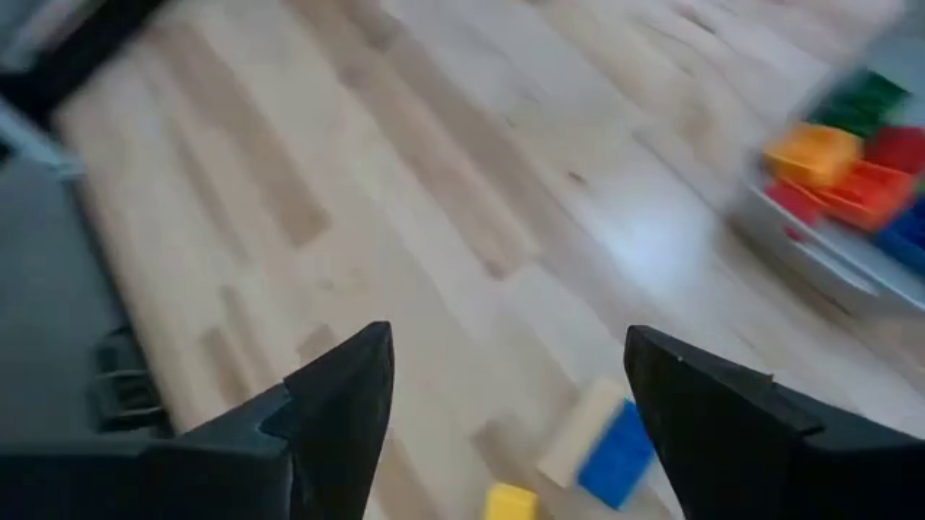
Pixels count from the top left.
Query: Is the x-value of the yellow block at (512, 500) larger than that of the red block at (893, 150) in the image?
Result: No.
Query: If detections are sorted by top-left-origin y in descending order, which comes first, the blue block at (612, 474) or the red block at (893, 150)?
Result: The blue block.
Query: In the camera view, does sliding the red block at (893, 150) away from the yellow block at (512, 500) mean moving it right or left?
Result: Right.
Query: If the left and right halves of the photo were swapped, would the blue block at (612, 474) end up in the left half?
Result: Yes.
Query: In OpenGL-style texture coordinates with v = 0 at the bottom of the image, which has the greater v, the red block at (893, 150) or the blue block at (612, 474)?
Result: The red block.
